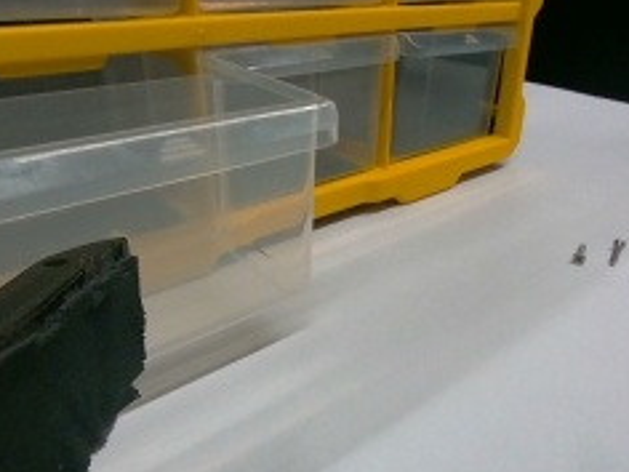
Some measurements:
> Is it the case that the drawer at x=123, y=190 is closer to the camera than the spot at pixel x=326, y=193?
yes
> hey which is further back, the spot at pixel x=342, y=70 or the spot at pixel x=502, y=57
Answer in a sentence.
The spot at pixel x=502, y=57 is the more distant one.
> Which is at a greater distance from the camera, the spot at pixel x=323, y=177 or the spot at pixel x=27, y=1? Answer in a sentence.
The spot at pixel x=323, y=177 is farther.
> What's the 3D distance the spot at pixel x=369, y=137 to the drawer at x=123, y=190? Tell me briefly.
Close to 21.1cm.
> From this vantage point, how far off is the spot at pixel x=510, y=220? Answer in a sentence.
Its depth is about 34.7cm.
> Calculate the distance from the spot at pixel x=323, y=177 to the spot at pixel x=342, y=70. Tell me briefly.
6.0cm
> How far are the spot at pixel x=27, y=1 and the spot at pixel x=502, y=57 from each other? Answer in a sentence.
It comes to 30.8cm.
